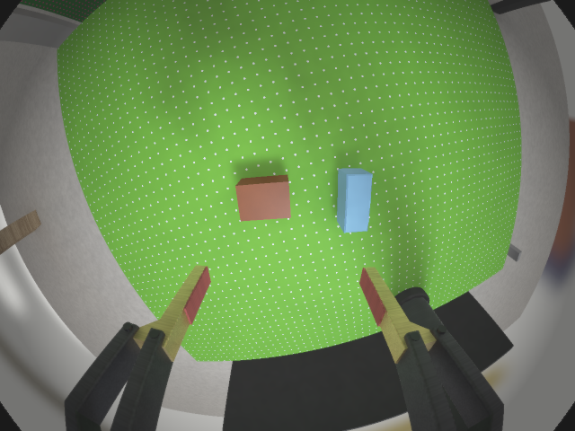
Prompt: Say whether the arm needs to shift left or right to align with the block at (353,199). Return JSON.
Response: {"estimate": "right"}

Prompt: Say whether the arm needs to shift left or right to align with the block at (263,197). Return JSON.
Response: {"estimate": "left"}

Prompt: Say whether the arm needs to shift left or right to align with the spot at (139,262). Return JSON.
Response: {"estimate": "left"}

